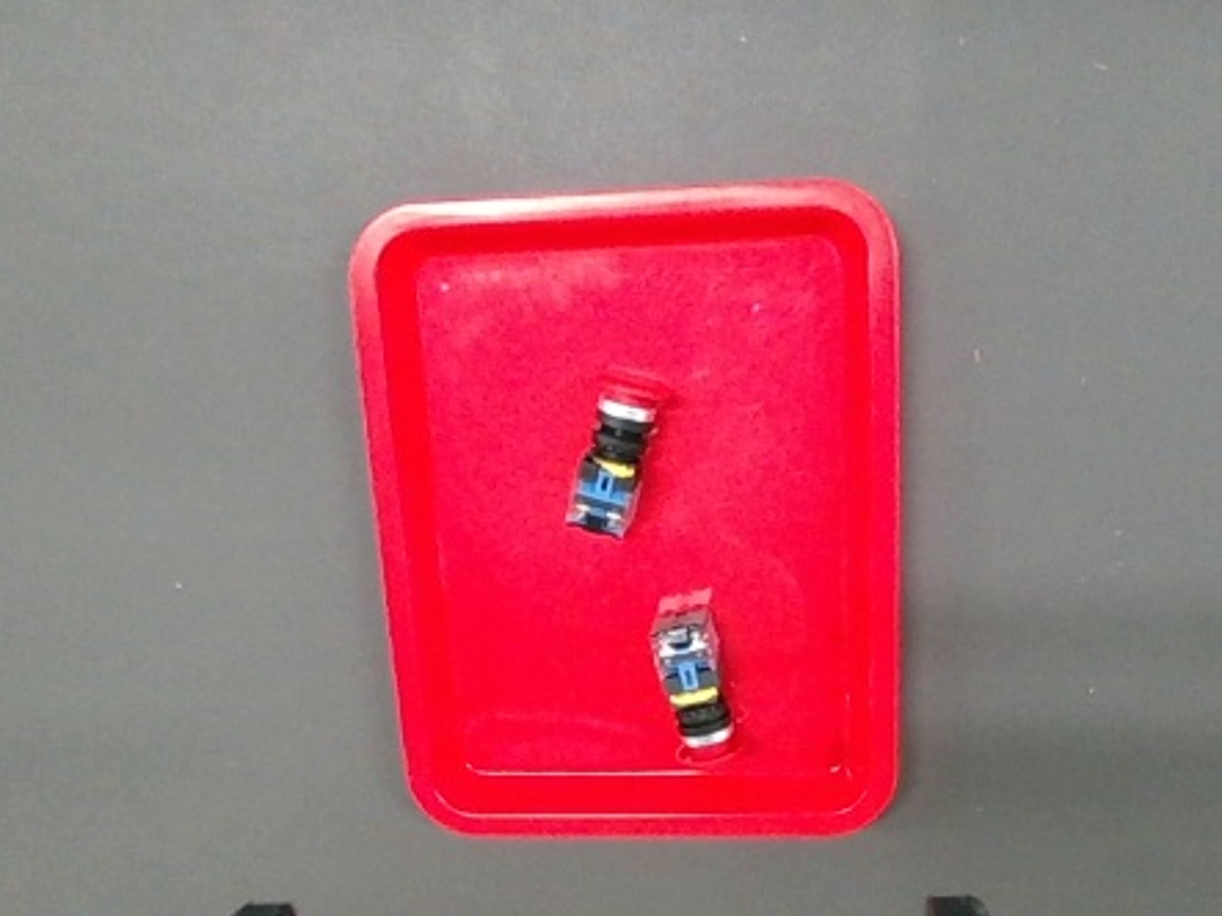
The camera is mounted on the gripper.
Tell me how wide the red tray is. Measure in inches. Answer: 10.5 inches
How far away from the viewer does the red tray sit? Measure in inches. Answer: 21.0 inches
